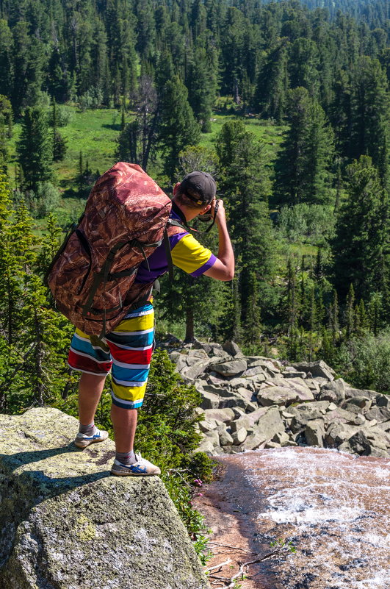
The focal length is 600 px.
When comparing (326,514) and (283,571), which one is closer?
(283,571)

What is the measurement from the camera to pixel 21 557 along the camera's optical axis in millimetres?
3498

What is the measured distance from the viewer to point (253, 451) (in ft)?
35.1

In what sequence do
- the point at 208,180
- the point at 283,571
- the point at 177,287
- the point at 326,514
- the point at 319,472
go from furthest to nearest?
the point at 177,287 > the point at 319,472 > the point at 326,514 > the point at 283,571 > the point at 208,180

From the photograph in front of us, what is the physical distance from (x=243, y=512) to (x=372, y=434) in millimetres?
5889

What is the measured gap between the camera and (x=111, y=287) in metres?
3.47

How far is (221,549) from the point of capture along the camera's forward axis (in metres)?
6.10

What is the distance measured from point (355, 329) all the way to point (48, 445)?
25.5 m

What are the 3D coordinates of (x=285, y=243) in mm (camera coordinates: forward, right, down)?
(50875, 7630, -4281)

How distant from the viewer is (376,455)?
1091cm

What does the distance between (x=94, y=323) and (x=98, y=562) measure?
1438 millimetres

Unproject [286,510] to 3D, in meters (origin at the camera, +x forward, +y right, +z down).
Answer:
(7.05, 1.07, 2.53)

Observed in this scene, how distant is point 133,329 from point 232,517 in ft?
13.6

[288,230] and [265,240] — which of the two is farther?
[288,230]

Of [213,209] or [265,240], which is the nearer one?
[213,209]

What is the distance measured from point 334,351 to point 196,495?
18502mm

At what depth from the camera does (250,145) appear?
4088 centimetres

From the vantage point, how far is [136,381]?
3.80 m

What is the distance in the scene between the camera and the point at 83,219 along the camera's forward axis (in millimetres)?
3484

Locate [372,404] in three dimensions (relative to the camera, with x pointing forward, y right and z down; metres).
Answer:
(15.86, 4.66, 2.90)

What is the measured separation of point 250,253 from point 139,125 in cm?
4092

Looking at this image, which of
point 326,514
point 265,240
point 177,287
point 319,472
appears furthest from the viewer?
point 265,240

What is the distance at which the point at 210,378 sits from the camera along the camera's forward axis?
56.0 ft
